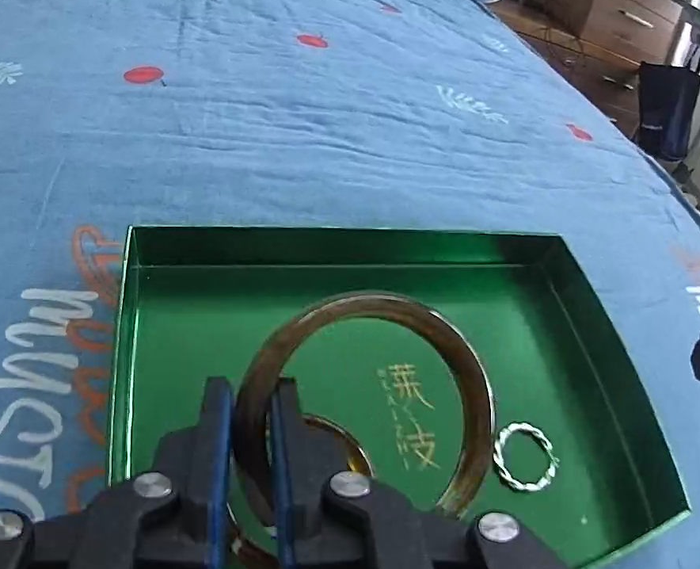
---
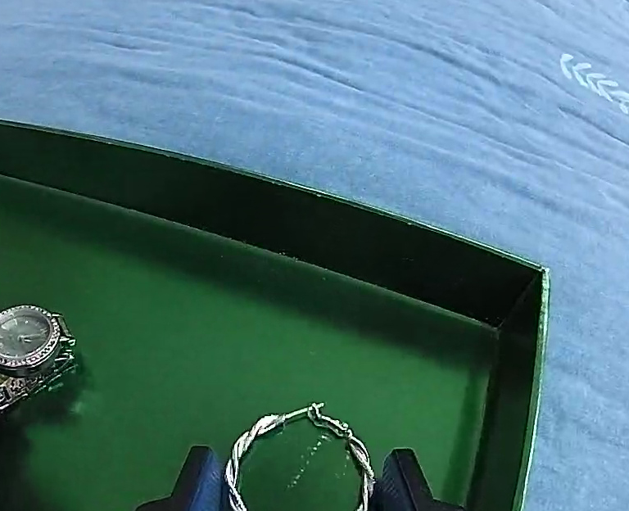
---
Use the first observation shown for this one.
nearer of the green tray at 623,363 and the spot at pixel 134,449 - the spot at pixel 134,449
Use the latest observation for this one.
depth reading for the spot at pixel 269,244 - 6.6 in
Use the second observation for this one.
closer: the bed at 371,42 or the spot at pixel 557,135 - the spot at pixel 557,135
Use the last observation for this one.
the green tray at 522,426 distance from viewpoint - 4.3 in
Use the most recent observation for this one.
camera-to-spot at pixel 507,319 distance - 5.9 in
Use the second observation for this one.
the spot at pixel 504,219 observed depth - 8.1 in
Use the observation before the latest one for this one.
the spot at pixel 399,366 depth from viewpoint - 10.6 in
